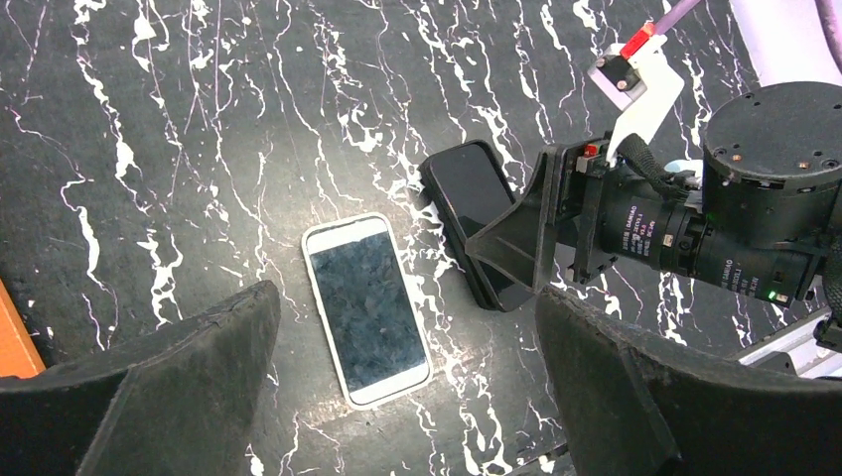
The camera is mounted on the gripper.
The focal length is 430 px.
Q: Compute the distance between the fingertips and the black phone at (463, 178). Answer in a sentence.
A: It measures 10.4 inches.
